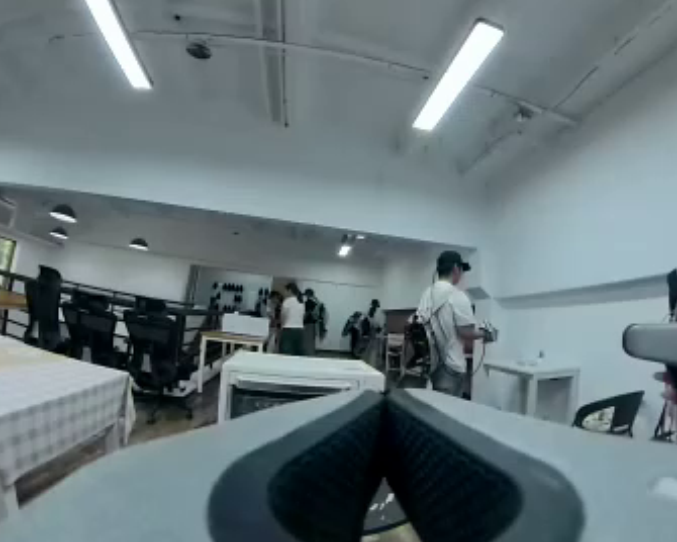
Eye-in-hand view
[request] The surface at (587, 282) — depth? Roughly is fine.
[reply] 2.2 metres
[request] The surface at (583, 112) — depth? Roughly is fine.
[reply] 2.1 metres
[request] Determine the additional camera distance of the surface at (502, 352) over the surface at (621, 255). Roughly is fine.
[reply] 1.5 metres
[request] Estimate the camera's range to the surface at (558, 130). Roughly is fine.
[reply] 2.5 metres
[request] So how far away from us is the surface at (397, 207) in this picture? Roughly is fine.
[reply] 3.7 metres
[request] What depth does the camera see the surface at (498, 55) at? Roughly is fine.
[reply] 2.0 metres
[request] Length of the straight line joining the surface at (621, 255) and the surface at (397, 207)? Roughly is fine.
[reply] 2.5 metres
